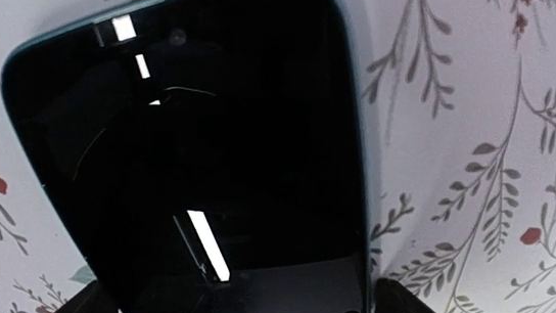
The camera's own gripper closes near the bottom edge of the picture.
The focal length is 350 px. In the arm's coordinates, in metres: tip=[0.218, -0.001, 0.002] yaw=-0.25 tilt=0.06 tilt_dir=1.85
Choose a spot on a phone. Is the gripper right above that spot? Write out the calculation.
Phone: pixel (186, 123)
Where the gripper would land: (244, 302)
Gap right in the picture ~ -0.011 m
Gap up in the picture ~ 0.059 m
Picture right, in the arm's axes = (cos(yaw), sin(yaw)) = (cos(-0.25), sin(-0.25)) = (0.969, -0.247)
Picture up, in the arm's axes = (-sin(yaw), cos(yaw)) = (0.247, 0.969)
Move = gap right * picture right + gap up * picture up = -0.011 * (0.969, -0.247) + 0.059 * (0.247, 0.969) = (0.004, 0.060) m
New position = tip + move = (0.218, -0.001) + (0.004, 0.060) = (0.222, 0.059) m
Length of the move = sqrt(0.004**2 + 0.060**2) = 0.060 m
Lined up (within 0.02 m)? 0.060 >= 0.02, so no
